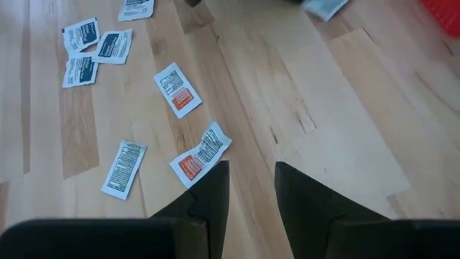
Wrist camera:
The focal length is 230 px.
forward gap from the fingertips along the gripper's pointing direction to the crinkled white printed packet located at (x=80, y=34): 24.7 centimeters
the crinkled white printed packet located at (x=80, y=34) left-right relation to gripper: Left
